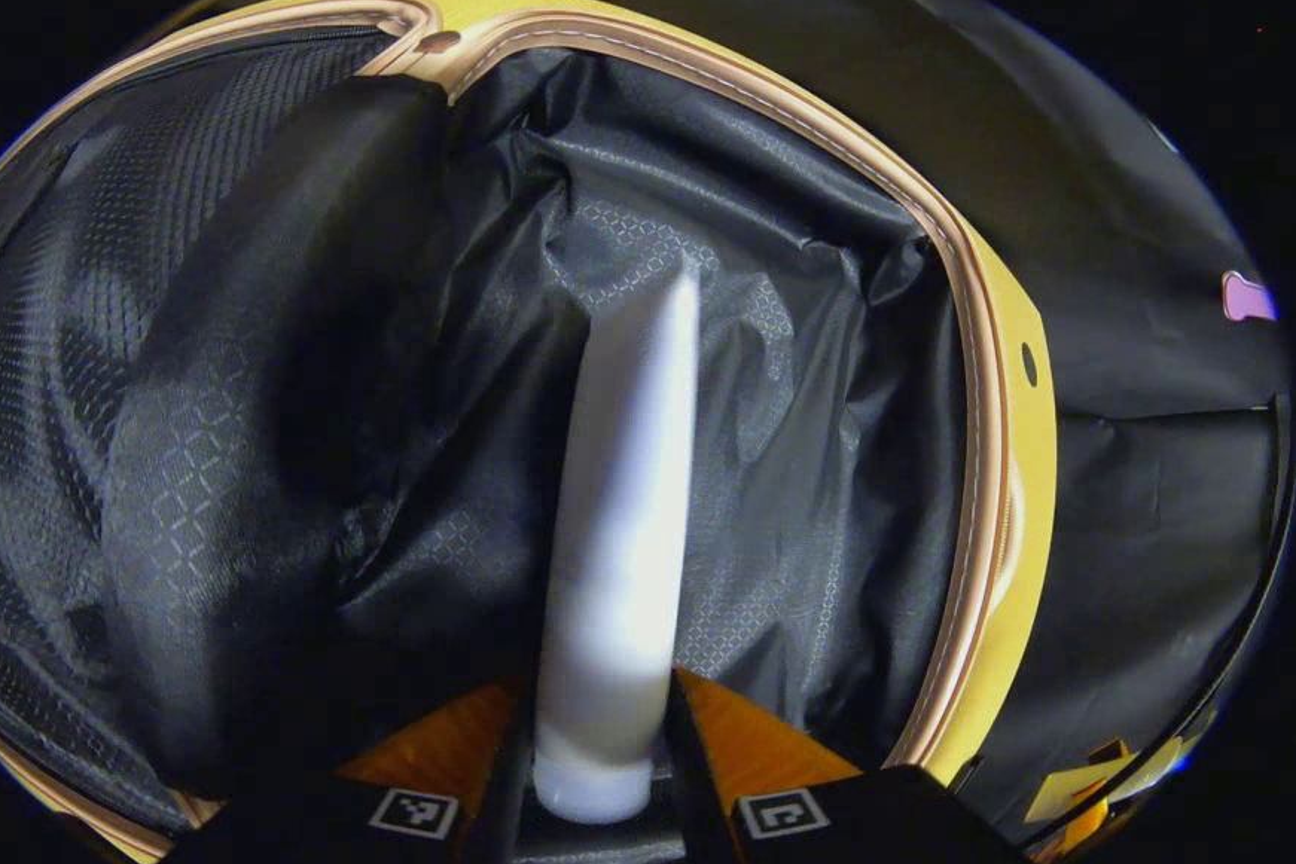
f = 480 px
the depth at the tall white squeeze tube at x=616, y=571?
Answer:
11.2 centimeters
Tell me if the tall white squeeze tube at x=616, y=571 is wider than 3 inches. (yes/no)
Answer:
no
